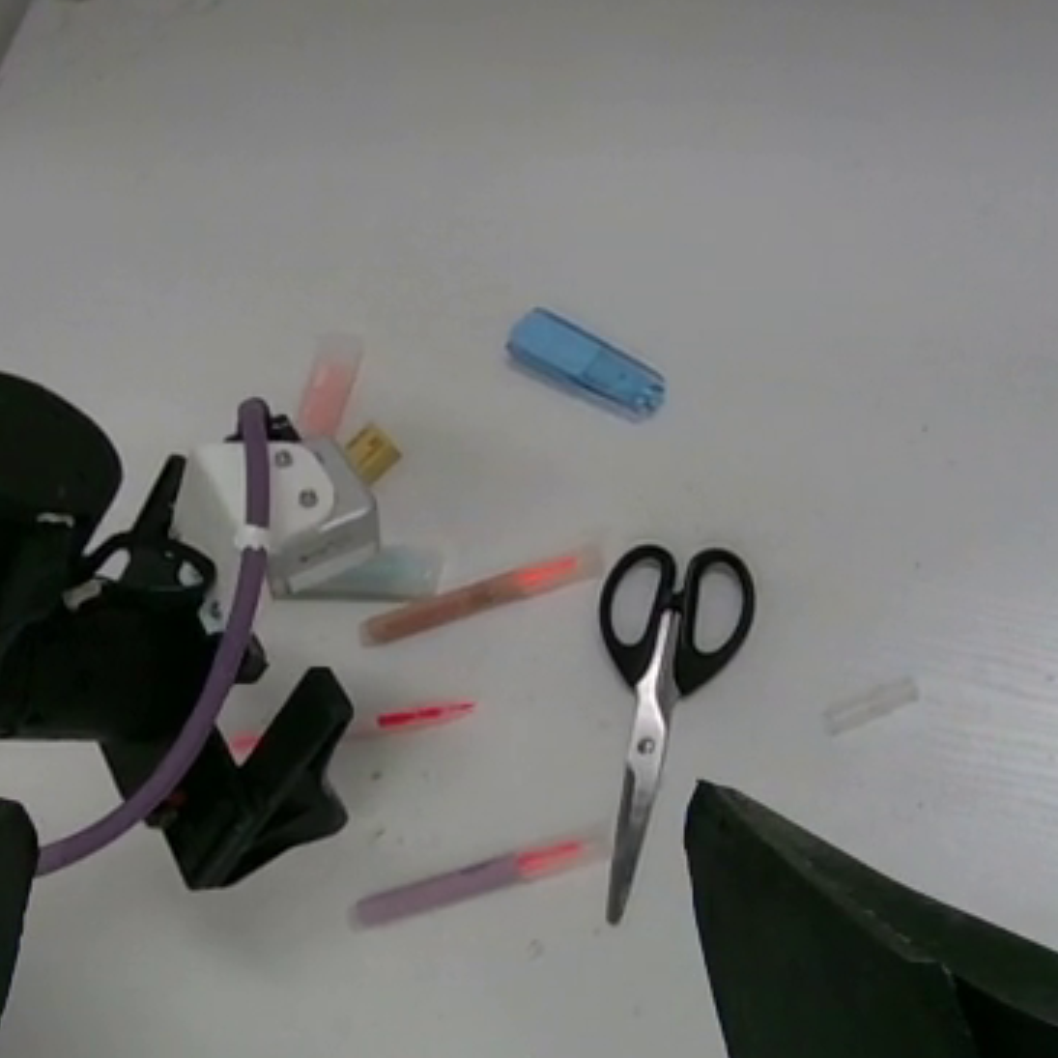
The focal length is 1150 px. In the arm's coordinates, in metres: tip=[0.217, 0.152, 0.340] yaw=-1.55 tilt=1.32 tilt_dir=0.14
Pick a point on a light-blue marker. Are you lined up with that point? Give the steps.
Light-blue marker: at (586, 360)
Spot straight below the gripper: (785, 1043)
Offset right in the picture: about -0.041 m
Offset up in the picture: about 0.299 m
Picture right, in the arm's axes = (cos(yaw), sin(yaw)) = (cos(-1.55), sin(-1.55)) = (0.021, -1.000)
Picture up, in the arm's axes = (-sin(yaw), cos(yaw)) = (1.000, 0.021)
Move = offset right * picture right + offset up * picture up = -0.041 * (0.021, -1.000) + 0.299 * (1.000, 0.021) = (0.298, 0.047) m
Goal = tip + move = (0.217, 0.152) + (0.298, 0.047) = (0.515, 0.199) m
Distance to move = sqrt(0.298^2 + 0.047^2) = 0.302 m
Lined up (within 0.02 m)? 0.302 >= 0.02, so no
